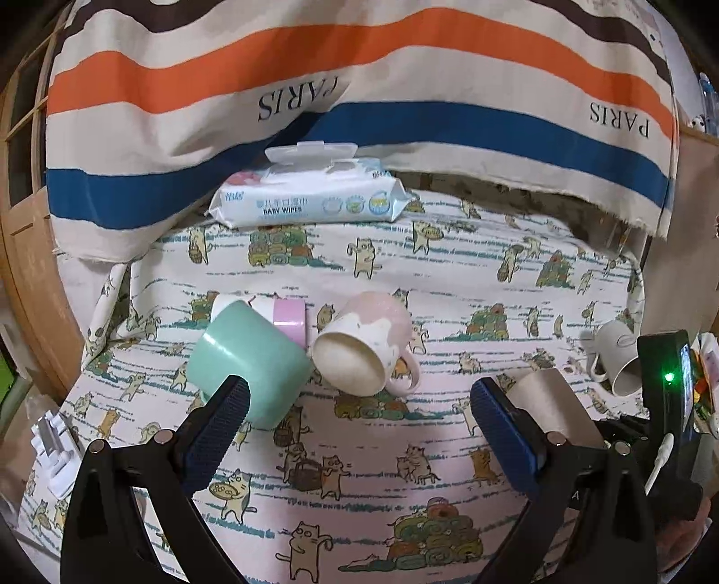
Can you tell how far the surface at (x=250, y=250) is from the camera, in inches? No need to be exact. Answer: 12
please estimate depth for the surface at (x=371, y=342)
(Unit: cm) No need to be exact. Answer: 24
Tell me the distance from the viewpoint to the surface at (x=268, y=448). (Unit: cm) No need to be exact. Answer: 22
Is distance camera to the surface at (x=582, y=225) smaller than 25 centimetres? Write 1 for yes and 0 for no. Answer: 0
